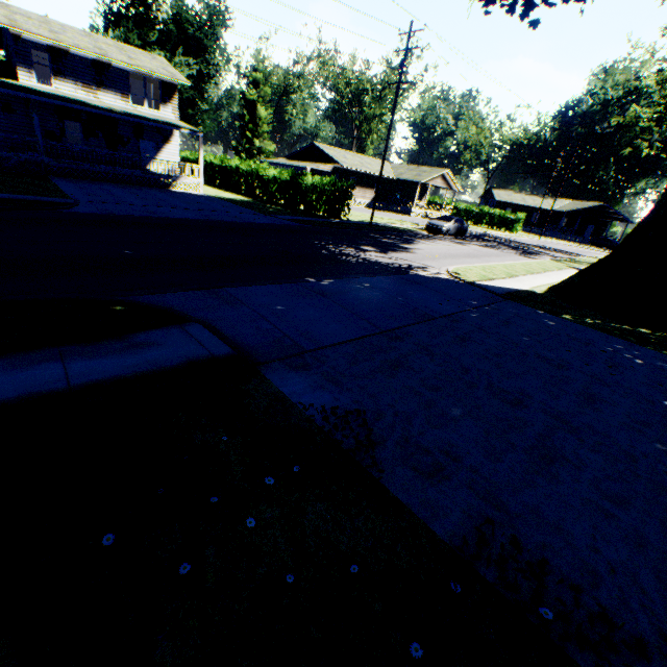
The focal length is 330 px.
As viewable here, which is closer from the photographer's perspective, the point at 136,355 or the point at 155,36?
the point at 136,355

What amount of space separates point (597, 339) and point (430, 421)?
25.2 feet

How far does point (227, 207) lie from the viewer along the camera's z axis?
21859 mm

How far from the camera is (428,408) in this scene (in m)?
4.86

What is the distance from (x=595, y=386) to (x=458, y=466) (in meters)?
4.50

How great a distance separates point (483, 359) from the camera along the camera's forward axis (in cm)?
675

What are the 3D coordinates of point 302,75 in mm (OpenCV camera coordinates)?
(-6983, -58588, 75750)

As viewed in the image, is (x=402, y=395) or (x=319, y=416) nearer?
(x=319, y=416)

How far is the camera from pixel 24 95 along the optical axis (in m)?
19.3

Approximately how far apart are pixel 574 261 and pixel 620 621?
31.0 metres

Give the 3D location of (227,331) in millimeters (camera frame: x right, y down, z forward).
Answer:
(-1862, -28, 5871)

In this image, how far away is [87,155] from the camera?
2597 cm

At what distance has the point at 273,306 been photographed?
23.8ft

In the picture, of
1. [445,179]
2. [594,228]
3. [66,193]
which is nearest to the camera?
[66,193]

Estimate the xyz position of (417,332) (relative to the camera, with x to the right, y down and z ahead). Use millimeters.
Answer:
(1873, -12, 7445)

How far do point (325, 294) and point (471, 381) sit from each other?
14.0ft

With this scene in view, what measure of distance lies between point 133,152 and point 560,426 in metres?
34.6

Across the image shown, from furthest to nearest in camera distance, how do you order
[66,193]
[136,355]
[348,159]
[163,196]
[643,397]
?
1. [348,159]
2. [163,196]
3. [66,193]
4. [643,397]
5. [136,355]

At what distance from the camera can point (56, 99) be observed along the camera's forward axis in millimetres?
20188

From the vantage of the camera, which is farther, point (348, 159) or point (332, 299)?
point (348, 159)

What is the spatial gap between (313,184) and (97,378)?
2584 cm

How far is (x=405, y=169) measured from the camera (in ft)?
161

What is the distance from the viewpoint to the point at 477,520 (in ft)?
10.7
